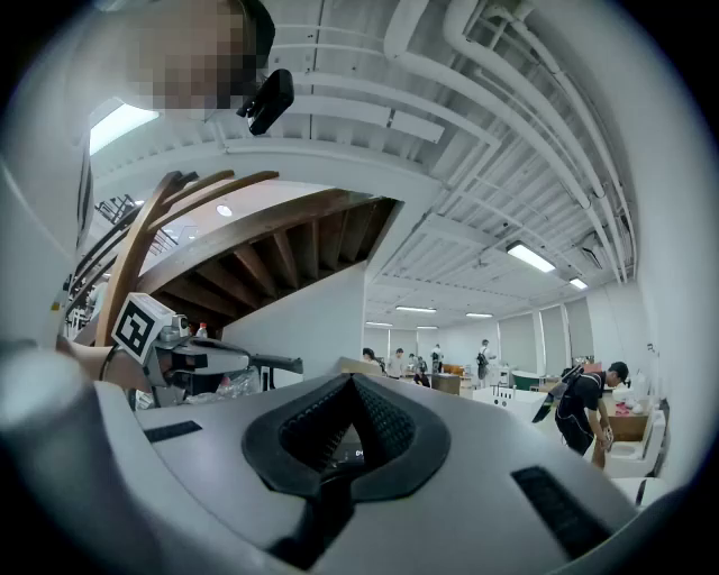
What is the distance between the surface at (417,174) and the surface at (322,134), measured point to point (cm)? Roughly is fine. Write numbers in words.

seventy-one centimetres

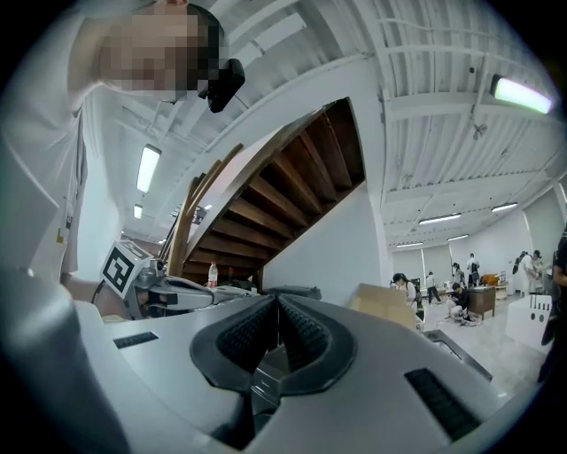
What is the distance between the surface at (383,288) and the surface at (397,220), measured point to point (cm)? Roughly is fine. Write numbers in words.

two hundred seventy-eight centimetres

